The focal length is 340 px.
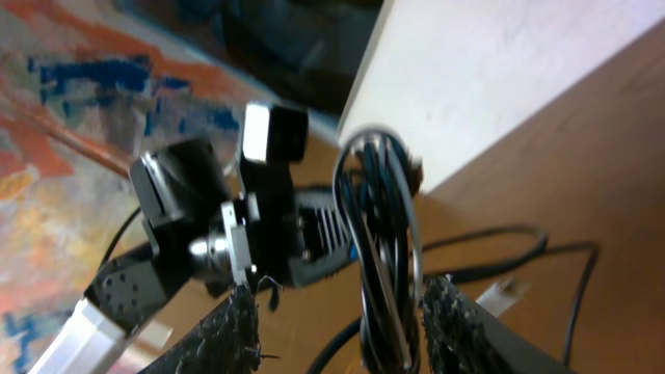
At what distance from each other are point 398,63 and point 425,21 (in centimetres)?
12.6

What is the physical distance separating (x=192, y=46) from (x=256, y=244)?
123.8 cm

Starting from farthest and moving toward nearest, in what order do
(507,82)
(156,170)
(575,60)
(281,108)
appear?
(507,82), (575,60), (156,170), (281,108)

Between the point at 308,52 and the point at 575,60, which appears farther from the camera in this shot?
the point at 308,52

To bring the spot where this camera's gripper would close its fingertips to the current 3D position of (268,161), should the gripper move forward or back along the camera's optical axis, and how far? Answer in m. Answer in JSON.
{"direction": "forward", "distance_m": 0.136}

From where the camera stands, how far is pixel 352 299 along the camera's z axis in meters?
0.979

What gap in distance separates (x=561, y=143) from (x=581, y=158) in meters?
0.068

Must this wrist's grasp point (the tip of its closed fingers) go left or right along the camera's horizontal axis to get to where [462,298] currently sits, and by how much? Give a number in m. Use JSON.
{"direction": "right", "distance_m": 0.030}

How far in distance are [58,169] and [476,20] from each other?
1.162m

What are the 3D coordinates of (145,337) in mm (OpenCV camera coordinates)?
(-474, 392, 863)

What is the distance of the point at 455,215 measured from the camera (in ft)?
2.550

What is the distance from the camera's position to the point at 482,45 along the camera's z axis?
1.998 feet

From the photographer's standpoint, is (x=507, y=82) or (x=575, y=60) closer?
(x=575, y=60)

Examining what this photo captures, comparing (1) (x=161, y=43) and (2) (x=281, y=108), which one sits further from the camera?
(1) (x=161, y=43)

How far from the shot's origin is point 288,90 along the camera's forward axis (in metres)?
1.161

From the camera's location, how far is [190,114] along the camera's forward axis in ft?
3.710

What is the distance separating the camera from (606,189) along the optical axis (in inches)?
15.01

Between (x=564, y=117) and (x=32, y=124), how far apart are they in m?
1.370

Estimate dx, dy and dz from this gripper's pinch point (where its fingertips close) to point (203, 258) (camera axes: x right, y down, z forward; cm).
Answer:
(-10.1, 2.3, 17.4)

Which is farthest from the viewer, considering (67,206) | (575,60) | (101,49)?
(101,49)

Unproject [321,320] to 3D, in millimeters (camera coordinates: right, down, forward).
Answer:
(-22, 380, 947)

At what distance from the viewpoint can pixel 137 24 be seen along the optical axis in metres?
1.180

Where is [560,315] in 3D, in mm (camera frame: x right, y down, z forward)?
(245, 137, 353)

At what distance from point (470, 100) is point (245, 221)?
2.147ft

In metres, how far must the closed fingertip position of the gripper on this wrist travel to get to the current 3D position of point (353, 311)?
0.937

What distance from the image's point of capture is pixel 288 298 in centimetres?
94.7

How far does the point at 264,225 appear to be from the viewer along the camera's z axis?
0.709 ft
